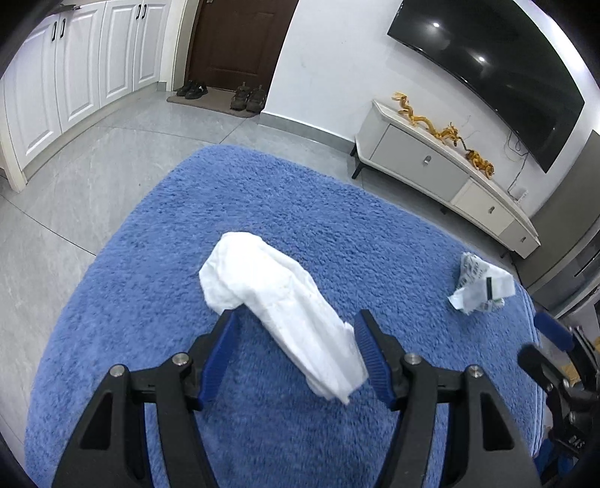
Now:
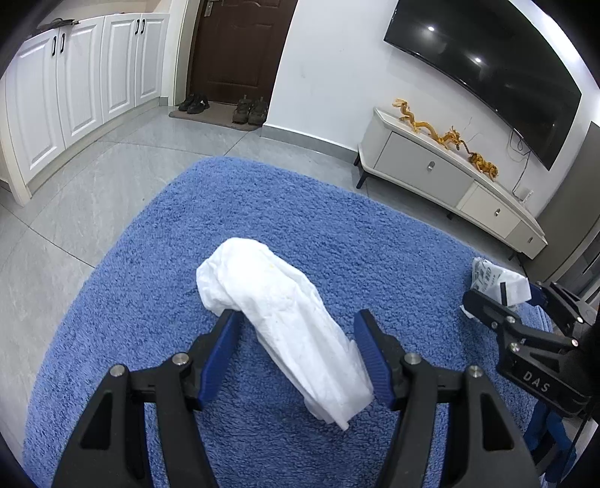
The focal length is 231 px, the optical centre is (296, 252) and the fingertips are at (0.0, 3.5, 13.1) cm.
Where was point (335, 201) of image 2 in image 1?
[332, 192]
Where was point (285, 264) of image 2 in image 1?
[282, 254]
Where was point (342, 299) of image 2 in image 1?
[337, 285]
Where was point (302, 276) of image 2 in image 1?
[297, 265]
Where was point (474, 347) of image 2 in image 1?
[460, 337]
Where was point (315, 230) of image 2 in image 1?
[312, 219]
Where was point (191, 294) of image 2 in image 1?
[195, 277]
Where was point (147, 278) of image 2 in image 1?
[153, 261]
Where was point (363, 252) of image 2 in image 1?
[357, 241]
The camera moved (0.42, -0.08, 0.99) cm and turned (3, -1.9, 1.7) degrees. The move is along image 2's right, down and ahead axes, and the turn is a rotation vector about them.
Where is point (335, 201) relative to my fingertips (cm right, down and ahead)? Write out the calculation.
Same point in image 1: (332, 192)
Lens distortion: small
With the camera's turn undone = (332, 192) rotated by (-3, 1.9, -1.7) degrees = (338, 203)
Parallax in x = 338 - 335 = 3 px, too small to triangulate
Depth by eye ≈ 21.3 cm
Right of the camera = (x - centre x) · depth / focal length = (335 - 296) · 21.3 / 231 = 3.6 cm
Down from the camera = (y - centre y) · depth / focal length = (201 - 252) · 21.3 / 231 = -4.7 cm
Offset = (right, down, depth) - fingertips = (3.6, -4.7, 21.3) - (0.0, 3.5, 13.1) = (3.6, -8.2, 8.2) cm
Would closing now pinch that exact spot? no
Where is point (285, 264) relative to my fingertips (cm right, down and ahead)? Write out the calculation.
Same point in image 1: (282, 254)
Lens distortion: small
With the camera's turn undone = (282, 254) rotated by (-3, 1.9, -1.7) degrees = (290, 266)
Parallax in x = 290 - 285 = 5 px, too small to triangulate
Depth by eye ≈ 12.9 cm
Right of the camera = (x - centre x) · depth / focal length = (285 - 296) · 12.9 / 231 = -0.6 cm
Down from the camera = (y - centre y) · depth / focal length = (264 - 252) · 12.9 / 231 = 0.7 cm
Offset = (right, down, depth) - fingertips = (-0.6, 0.7, 12.9) - (0.0, 3.5, 13.1) = (-0.6, -2.8, -0.2) cm
Would closing now pinch that exact spot? no
